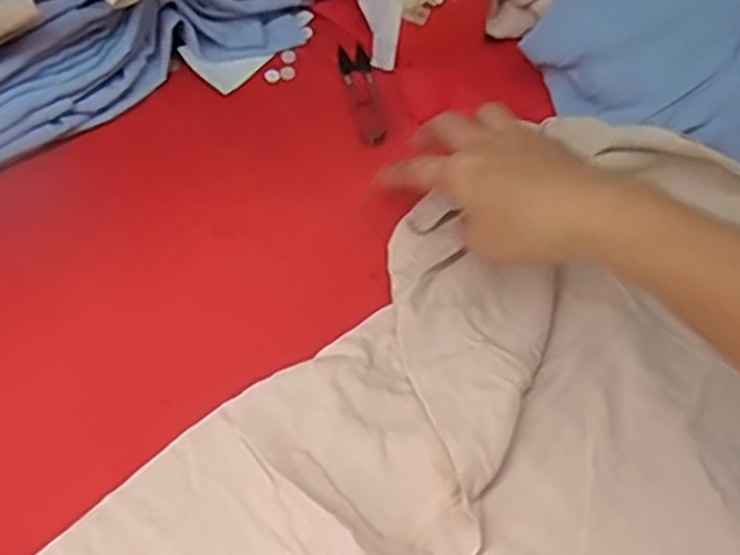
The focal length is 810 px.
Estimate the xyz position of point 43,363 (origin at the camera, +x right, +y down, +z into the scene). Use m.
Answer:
(-0.220, 0.058, 0.547)

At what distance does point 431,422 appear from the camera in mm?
442

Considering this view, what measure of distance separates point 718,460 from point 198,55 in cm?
42.7

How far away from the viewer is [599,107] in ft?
1.848

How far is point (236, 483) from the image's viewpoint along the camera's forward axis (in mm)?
422

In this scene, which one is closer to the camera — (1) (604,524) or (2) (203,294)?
(1) (604,524)

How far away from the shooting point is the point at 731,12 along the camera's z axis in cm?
53.8

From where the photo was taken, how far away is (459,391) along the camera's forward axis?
1.479 feet

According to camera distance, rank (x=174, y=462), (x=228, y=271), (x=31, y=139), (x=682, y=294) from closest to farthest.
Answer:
(x=682, y=294) < (x=174, y=462) < (x=31, y=139) < (x=228, y=271)

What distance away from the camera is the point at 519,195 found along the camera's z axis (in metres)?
0.406

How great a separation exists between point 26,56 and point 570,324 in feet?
1.245

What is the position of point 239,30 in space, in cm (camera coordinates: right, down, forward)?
(-9.8, -18.5, 60.0)

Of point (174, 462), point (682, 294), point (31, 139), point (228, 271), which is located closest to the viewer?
point (682, 294)

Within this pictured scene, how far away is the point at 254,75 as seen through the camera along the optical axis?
0.599 metres

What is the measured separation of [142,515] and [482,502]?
173 mm

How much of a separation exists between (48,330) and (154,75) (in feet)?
0.636

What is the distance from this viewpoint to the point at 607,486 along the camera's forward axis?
439 millimetres

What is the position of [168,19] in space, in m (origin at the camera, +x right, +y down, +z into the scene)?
(-0.143, -0.183, 0.568)

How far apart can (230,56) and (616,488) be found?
1.286 feet

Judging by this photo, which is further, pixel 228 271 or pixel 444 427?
pixel 228 271

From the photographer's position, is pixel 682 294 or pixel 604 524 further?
pixel 604 524

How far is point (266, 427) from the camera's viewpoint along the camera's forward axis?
432 millimetres

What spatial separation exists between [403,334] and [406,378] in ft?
0.086
